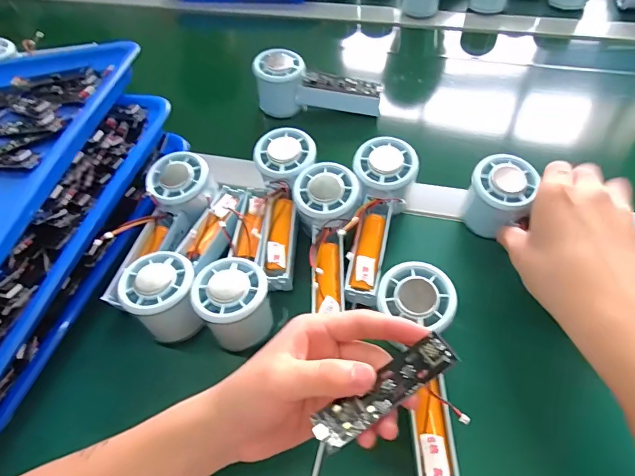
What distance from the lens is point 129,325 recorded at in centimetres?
38.7

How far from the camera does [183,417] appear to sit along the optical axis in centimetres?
27.1

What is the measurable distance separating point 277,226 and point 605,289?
0.854 feet

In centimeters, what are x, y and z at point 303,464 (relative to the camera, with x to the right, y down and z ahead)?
(-1.0, 16.5, 31.2)

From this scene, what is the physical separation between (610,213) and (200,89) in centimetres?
149.3

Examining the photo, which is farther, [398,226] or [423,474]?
[398,226]

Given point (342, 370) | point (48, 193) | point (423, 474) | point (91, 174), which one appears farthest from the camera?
point (91, 174)

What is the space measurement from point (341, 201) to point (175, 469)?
0.231 metres

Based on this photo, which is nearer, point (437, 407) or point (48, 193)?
point (437, 407)

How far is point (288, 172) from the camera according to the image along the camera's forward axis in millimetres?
395

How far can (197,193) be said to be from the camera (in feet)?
1.299

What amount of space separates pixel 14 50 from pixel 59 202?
33.5 cm

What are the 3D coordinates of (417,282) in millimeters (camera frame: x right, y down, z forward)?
(75, 33, 314)

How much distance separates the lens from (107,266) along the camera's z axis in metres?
0.394

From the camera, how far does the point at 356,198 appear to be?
371mm

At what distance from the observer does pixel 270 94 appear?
50.8 centimetres

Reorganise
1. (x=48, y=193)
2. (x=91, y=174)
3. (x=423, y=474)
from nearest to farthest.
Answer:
(x=423, y=474) → (x=48, y=193) → (x=91, y=174)

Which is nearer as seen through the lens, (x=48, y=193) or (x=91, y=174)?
(x=48, y=193)

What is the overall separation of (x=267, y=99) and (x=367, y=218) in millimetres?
222

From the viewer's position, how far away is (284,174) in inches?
15.57

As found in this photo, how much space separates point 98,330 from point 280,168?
0.217 metres

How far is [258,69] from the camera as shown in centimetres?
48.6

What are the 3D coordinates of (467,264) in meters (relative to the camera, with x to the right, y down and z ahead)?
(0.144, 0.026, 0.401)
